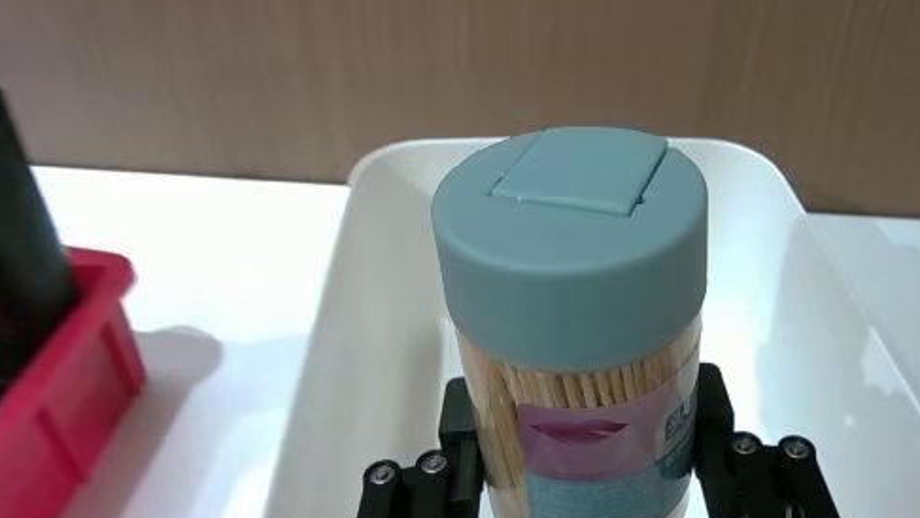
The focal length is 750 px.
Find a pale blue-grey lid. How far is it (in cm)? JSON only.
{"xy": [573, 231], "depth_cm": 11.4}
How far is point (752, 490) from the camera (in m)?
0.131
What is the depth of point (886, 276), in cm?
46.3
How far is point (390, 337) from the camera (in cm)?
35.5
